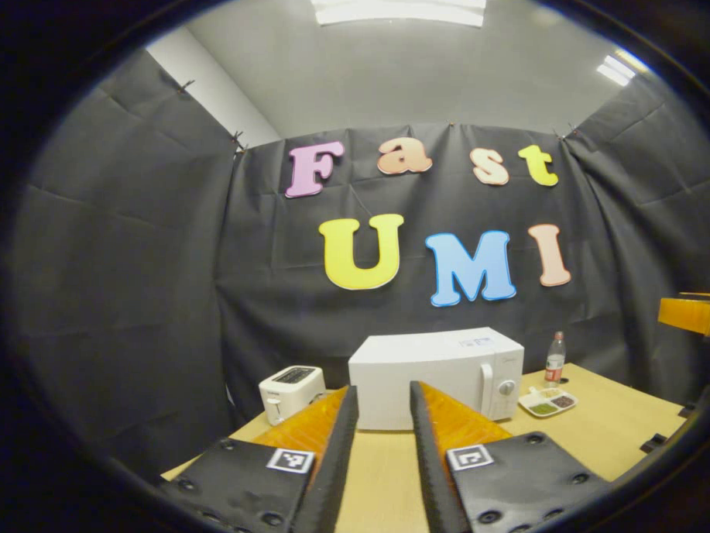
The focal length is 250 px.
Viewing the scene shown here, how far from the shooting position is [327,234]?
3.377 feet

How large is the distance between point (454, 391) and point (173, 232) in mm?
1129

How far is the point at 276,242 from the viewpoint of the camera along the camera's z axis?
3.459ft

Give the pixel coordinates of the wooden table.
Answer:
[624,431]

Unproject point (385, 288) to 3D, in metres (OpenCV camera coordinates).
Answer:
(0.121, 0.098, 0.961)

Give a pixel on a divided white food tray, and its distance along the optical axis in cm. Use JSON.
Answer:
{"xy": [547, 402], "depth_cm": 46.8}

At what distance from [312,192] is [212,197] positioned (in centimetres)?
50.4

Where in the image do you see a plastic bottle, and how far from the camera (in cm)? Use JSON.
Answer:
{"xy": [555, 359], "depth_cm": 58.1}

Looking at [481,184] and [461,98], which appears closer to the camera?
[481,184]

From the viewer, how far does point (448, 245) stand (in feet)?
3.156

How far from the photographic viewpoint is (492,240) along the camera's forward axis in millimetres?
939

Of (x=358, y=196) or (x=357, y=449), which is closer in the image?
(x=357, y=449)

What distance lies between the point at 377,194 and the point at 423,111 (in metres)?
1.950

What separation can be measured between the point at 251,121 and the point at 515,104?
2739 mm

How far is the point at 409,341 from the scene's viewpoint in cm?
73.6

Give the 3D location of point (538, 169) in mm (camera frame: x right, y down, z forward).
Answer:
(971, -614, 968)

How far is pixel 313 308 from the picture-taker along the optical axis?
0.969 m

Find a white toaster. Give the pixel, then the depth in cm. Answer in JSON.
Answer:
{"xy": [291, 384], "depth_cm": 60.7}

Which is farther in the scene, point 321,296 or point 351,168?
point 351,168

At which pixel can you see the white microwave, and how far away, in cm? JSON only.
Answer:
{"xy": [434, 369], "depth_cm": 52.1}

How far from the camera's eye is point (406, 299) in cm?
94.2

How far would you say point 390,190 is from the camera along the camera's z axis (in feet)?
3.444
